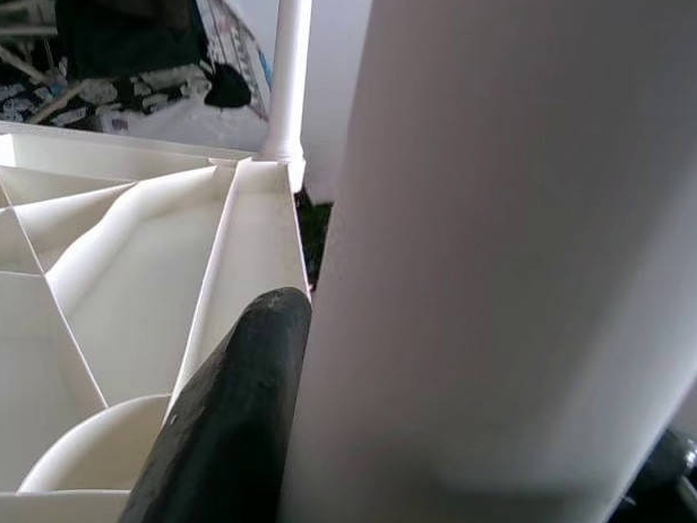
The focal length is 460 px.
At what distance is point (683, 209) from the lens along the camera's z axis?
0.050 metres

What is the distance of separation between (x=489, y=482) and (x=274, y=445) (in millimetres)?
30

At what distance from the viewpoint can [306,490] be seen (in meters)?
0.063

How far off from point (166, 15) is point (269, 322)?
2.967 ft

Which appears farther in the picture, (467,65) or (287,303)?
(287,303)

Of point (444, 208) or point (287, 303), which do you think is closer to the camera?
point (444, 208)

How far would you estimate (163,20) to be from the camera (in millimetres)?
804

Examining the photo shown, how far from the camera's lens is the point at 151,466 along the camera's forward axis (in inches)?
2.37

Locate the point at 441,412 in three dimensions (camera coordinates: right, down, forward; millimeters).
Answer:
(12, 20, 60)

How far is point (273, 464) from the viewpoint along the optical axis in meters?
0.061

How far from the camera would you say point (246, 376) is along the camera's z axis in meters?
0.065

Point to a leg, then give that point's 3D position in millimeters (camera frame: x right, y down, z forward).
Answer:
[495, 251], at (17, -1, 53)

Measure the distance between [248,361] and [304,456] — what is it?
1.5cm

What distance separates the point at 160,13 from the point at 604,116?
0.931 meters

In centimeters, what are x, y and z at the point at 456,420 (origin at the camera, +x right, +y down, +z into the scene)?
(1.4, 2.1, 6.0)

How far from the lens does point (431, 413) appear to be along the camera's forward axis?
2.38 inches

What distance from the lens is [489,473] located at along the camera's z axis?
0.063 m
